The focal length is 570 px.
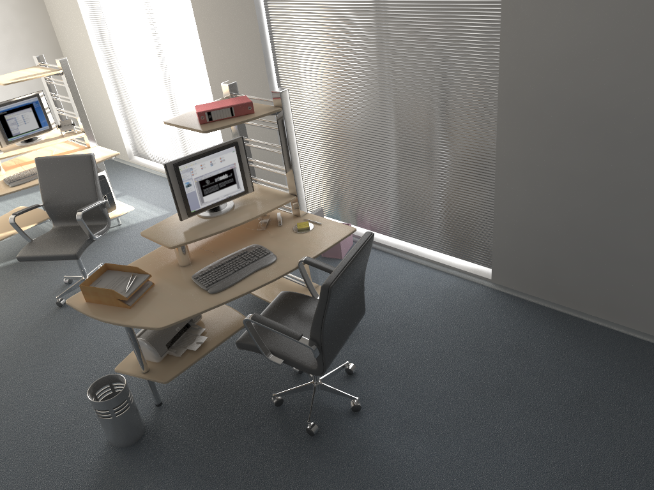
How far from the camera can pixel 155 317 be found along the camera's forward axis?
297cm

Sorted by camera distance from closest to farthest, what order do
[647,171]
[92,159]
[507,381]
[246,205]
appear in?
[647,171]
[507,381]
[246,205]
[92,159]

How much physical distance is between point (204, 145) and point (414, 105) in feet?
8.75

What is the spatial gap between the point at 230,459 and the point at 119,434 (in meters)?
0.65

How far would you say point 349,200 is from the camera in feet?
15.5

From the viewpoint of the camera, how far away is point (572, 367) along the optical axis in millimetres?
3294

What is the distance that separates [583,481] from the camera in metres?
2.68

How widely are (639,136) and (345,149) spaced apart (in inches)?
84.7

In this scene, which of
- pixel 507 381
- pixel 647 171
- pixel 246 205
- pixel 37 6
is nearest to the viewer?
pixel 647 171

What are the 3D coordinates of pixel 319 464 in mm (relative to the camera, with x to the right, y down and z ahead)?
(-41, 1139, 2941)

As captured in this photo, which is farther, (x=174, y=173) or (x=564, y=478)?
(x=174, y=173)

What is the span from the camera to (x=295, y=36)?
168 inches

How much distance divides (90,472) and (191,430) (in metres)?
0.56

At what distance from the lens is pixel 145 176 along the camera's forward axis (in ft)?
21.6

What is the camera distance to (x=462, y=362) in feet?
11.3

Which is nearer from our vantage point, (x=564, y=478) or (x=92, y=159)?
(x=564, y=478)

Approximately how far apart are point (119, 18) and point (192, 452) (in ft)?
14.9

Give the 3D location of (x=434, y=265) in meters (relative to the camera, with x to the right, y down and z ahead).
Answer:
(0.82, 0.16, 4.30)

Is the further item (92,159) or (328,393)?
(92,159)

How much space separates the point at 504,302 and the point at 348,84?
1908 millimetres

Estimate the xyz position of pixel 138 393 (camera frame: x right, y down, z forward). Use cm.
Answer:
(-118, 93, 355)

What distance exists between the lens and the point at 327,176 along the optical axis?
4766mm

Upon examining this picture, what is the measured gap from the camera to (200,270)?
10.7ft
